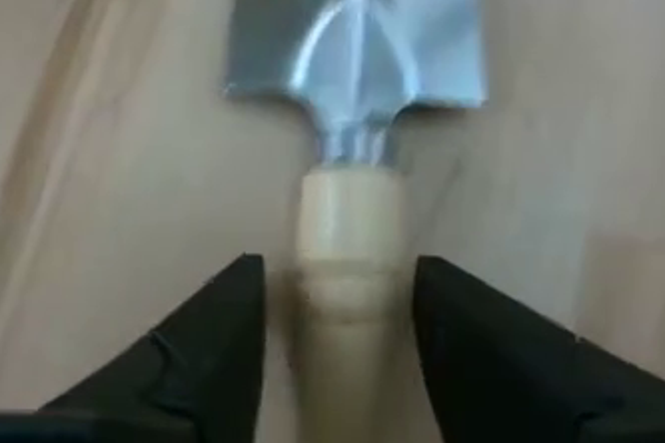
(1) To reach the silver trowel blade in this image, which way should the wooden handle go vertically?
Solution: up
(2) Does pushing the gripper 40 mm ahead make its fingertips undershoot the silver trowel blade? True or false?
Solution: false
